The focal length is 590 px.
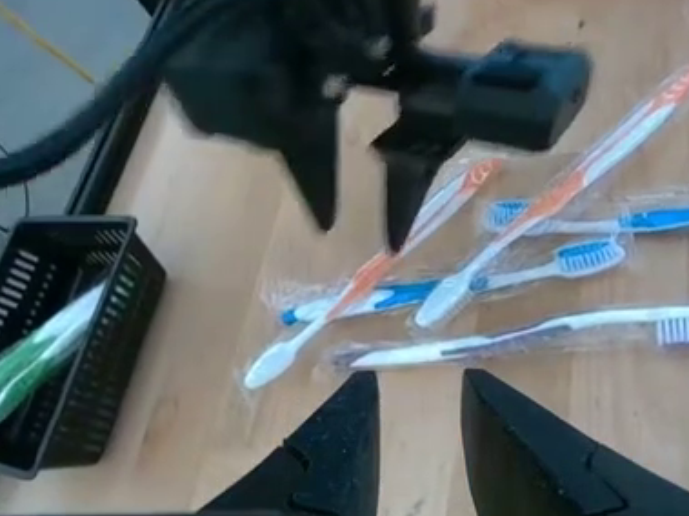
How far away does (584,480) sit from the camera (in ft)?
0.21

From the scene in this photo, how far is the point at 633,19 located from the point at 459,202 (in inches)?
5.76

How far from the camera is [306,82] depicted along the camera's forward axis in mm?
175

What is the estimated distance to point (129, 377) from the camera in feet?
1.20

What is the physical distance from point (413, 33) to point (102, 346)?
0.24 m

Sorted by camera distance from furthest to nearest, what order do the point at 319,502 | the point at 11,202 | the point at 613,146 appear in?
the point at 11,202
the point at 613,146
the point at 319,502

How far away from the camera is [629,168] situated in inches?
11.61

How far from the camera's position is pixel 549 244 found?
29.3cm

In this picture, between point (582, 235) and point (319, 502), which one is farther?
point (582, 235)

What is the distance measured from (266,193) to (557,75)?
0.24 m

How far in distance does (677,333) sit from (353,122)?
232 millimetres

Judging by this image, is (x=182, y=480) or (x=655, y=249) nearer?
(x=655, y=249)

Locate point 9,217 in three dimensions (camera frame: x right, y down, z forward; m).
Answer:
(-1.170, -0.142, 2.094)

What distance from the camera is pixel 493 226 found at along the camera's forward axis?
0.31m

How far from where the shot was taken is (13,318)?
15.51 inches

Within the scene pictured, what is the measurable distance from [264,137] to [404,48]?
2.71 inches

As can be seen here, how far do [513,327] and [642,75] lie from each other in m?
0.16

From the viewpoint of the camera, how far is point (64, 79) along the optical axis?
2.32 m

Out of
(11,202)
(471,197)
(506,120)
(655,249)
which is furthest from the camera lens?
(11,202)

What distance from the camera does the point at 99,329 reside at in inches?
13.20

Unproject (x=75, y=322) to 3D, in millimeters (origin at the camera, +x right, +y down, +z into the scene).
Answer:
(-167, 40, 368)

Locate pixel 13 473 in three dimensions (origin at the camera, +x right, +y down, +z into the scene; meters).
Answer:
(-0.171, 0.112, 0.302)

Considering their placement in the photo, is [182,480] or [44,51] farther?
[44,51]
